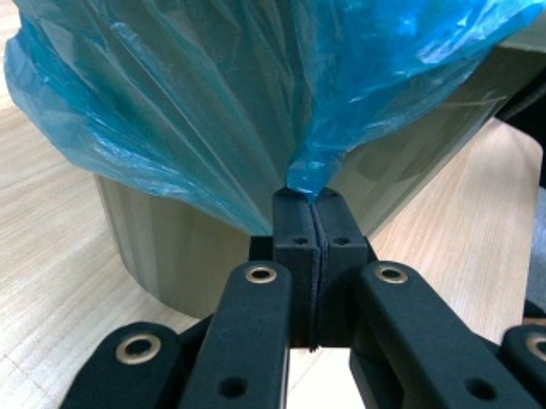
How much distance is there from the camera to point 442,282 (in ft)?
0.92

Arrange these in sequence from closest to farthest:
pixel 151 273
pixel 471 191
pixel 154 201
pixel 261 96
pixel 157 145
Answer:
1. pixel 261 96
2. pixel 157 145
3. pixel 154 201
4. pixel 151 273
5. pixel 471 191

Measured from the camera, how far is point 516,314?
27.7 centimetres

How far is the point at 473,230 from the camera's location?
1.076 ft

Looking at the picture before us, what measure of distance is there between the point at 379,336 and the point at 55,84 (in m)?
0.10

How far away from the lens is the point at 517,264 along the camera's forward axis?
1.025 feet

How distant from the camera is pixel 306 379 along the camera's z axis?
211 mm

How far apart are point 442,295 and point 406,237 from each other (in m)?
0.05

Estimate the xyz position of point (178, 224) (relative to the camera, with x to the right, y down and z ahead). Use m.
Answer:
(-0.041, 0.009, 0.161)

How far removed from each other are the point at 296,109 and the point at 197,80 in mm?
26

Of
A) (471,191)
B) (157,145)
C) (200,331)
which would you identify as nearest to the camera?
(200,331)

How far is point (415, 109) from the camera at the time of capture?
0.09 meters

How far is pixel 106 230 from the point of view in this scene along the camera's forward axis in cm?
24.0

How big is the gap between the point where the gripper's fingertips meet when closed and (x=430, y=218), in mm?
248

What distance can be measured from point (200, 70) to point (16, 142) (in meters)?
0.25

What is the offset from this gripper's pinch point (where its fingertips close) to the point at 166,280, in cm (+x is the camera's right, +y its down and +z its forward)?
(-6.7, 3.4, 8.5)

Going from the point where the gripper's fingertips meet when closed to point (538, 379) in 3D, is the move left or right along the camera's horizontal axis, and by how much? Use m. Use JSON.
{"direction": "right", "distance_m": 0.028}

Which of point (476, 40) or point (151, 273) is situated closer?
point (476, 40)

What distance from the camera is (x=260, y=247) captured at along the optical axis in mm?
91

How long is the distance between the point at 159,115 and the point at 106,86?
1.6cm

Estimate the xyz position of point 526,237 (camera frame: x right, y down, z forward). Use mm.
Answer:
(232, 30, 339)

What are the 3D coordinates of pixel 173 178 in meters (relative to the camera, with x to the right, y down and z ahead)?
(-0.032, -0.008, 0.117)

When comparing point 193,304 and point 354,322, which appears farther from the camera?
point 193,304

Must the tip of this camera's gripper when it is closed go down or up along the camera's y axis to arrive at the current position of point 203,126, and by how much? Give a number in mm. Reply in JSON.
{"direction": "up", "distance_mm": 27}

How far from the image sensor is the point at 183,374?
5.9 cm

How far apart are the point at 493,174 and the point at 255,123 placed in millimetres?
382

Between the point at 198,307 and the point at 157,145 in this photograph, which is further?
the point at 198,307
